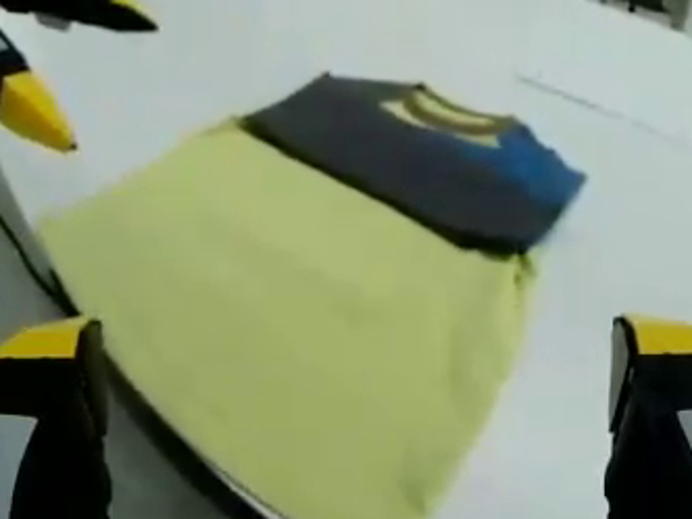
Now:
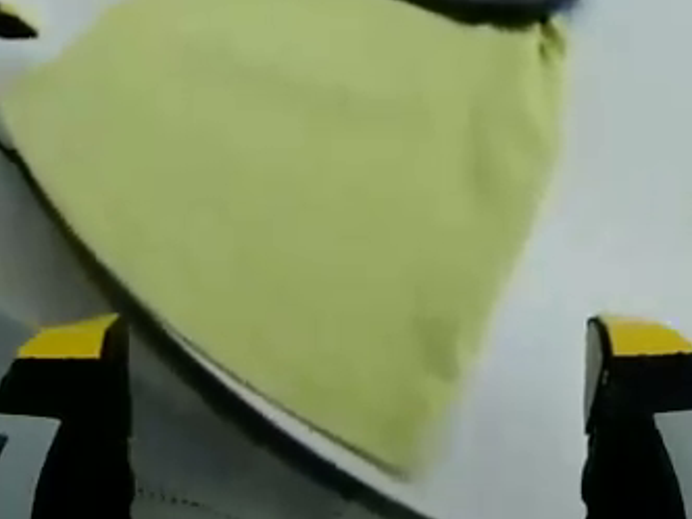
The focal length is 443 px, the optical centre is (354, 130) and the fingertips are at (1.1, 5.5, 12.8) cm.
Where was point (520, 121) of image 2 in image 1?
[490, 339]
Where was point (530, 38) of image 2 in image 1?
[509, 267]
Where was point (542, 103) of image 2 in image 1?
[511, 323]
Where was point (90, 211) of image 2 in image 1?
[130, 347]
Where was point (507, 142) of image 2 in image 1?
[478, 355]
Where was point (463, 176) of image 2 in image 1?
[441, 375]
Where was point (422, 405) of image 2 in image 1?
out of view
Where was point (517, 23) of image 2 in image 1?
[500, 253]
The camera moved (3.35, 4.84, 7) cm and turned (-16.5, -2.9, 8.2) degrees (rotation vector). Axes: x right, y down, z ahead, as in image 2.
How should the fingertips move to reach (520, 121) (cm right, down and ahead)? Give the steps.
Same point in image 1: (490, 339)
Lens distortion: too large to triangulate
Depth by eye: about 20.9 cm
Right of the camera: about 8.2 cm
Down from the camera: about -0.4 cm
From the fingertips = (right, down, depth) - fingertips = (8.2, -0.4, 20.9) - (1.1, 5.5, 12.8) = (7.1, -5.9, 8.1) cm
Would closing now pinch that exact spot? no
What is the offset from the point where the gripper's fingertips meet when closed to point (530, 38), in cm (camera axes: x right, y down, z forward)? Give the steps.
Same point in image 1: (509, 267)
Lens distortion: too large to triangulate
Depth by eye: about 24.3 cm
Right of the camera: about 10.4 cm
Down from the camera: about -5.4 cm
From the fingertips = (right, down, depth) - fingertips = (10.4, -5.4, 24.3) - (1.1, 5.5, 12.8) = (9.3, -10.9, 11.5) cm
Would closing now pinch that exact spot? no
